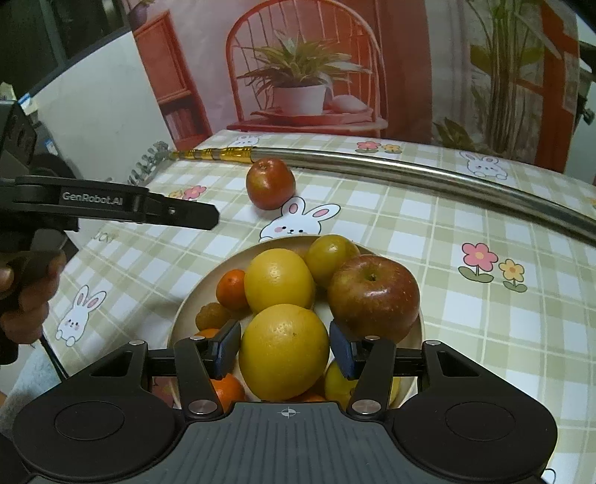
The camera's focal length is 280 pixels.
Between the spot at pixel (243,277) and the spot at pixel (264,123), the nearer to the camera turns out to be the spot at pixel (243,277).
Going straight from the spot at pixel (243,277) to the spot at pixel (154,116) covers 126.2 centimeters.
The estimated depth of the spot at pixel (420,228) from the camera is 27.6 centimeters.
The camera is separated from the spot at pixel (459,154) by 37.3 centimeters.
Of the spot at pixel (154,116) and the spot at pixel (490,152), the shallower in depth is the spot at pixel (490,152).
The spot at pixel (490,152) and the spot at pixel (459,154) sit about 25.2 centimeters from each other.
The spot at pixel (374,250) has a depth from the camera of 26.9 centimeters.
